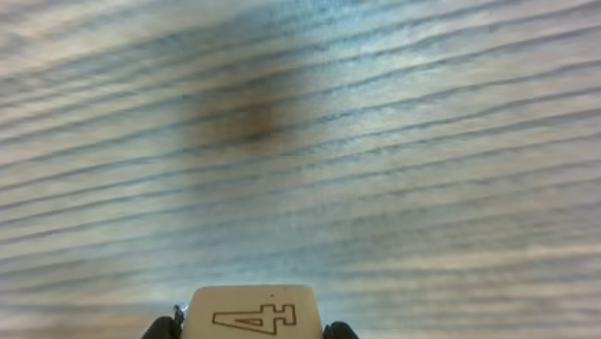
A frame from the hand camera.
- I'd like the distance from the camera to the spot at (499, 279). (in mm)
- 188 mm
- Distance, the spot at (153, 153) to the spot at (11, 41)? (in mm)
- 64 mm
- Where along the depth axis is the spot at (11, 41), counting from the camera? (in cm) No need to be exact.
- 15 cm
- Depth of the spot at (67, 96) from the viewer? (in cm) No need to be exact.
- 16 cm
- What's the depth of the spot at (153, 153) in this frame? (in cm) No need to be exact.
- 16 cm
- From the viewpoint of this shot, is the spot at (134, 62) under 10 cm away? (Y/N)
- N
